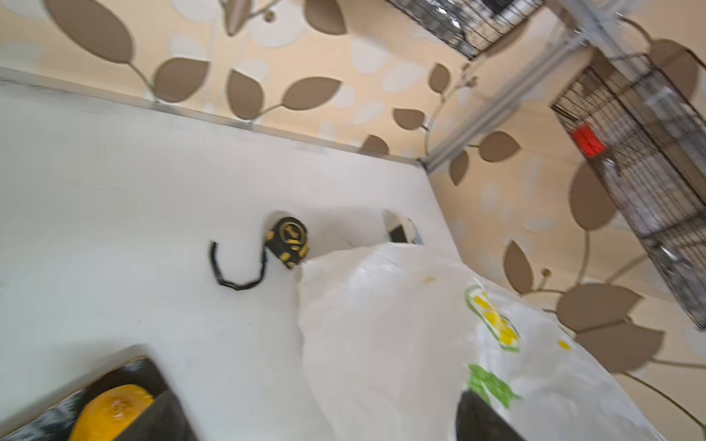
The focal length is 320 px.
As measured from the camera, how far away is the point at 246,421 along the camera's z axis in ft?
1.162

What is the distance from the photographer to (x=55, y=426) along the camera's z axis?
0.819ft

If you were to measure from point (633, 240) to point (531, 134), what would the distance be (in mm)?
268

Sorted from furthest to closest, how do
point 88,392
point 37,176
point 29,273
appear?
1. point 37,176
2. point 29,273
3. point 88,392

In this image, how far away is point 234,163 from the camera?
0.516 m

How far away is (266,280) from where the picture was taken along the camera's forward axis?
45.3cm

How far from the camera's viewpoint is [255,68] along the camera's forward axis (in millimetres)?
513

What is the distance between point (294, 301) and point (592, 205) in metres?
0.588

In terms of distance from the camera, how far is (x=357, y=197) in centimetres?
65.8

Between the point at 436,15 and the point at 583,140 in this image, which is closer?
the point at 436,15

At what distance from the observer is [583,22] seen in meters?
0.627

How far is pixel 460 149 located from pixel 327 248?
1.648 feet

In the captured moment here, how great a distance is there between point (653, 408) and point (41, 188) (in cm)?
95.2

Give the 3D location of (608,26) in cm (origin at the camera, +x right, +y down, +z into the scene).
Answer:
(44.9, -32.2, 62.1)

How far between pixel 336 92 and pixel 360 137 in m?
0.153

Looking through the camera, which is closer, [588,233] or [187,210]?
[187,210]

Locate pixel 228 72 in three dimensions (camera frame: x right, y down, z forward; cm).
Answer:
(-20.4, -22.5, 50.1)

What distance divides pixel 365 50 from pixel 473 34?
22.2 centimetres

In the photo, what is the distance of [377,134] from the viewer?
0.755 meters

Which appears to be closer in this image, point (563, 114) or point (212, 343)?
point (212, 343)

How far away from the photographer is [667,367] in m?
0.562

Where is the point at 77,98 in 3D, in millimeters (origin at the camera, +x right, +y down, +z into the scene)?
(-386, -160, 410)

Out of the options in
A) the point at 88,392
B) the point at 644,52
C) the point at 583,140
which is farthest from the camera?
the point at 644,52
